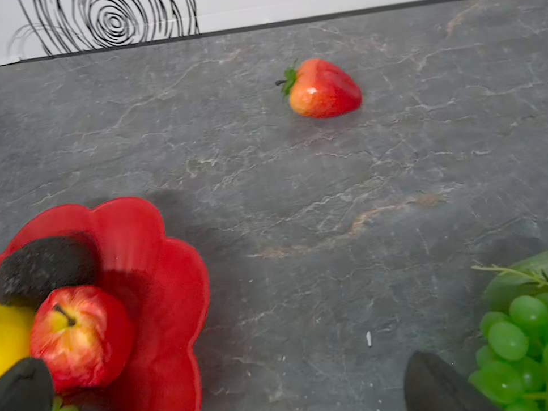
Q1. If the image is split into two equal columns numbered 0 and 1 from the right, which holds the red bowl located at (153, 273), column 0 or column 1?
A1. column 1

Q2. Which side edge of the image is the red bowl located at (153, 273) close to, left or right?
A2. left

